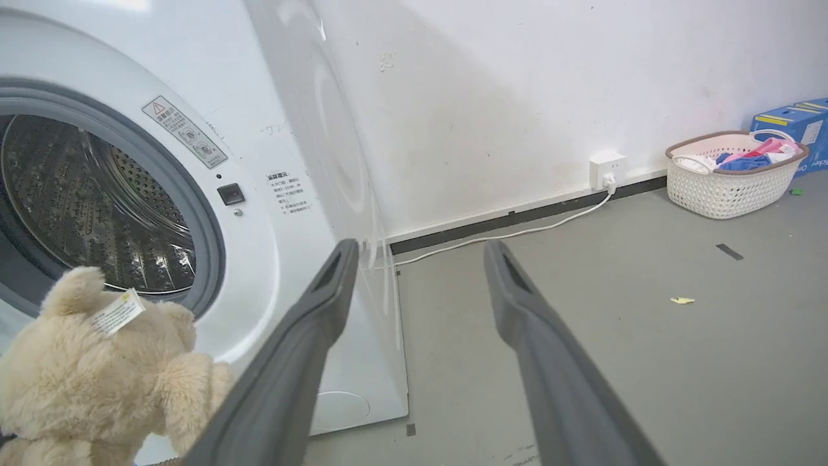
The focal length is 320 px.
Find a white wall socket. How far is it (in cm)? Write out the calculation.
Location: (608, 162)
Edges: (589, 170), (626, 170)
Size in pixels = 626 - 589 = 37 px
Actual size ~ 11.2 cm
Depth = focal length * actual size / size in pixels = 320 * 11.2 / 37 = 96.9 cm
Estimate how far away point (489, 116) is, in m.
0.840
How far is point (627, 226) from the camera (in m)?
0.876
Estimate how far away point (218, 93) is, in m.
0.278
